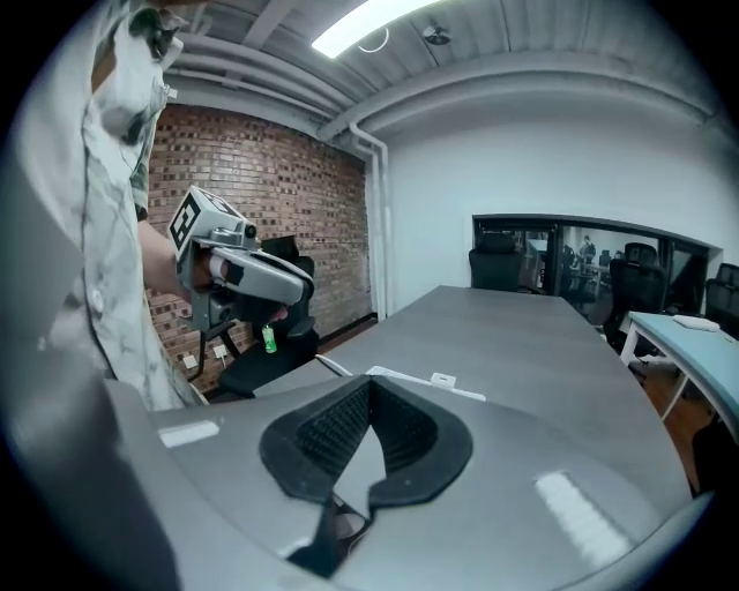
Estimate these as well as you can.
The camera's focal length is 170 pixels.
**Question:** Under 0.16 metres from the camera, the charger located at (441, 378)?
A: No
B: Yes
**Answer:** A: No

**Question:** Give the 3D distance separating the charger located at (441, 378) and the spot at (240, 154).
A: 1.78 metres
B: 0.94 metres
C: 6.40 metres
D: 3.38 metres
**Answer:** A: 1.78 metres

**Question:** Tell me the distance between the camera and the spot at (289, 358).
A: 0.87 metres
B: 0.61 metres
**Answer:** A: 0.87 metres

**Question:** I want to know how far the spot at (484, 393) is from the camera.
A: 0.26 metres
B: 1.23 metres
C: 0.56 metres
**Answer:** A: 0.26 metres

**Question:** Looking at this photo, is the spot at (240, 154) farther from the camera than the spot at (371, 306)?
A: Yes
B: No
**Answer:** B: No

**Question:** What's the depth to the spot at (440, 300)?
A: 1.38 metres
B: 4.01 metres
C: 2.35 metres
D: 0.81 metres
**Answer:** D: 0.81 metres

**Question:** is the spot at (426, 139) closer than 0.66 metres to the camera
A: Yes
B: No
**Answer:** B: No

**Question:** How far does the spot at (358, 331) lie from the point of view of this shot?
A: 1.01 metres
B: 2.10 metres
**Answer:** B: 2.10 metres

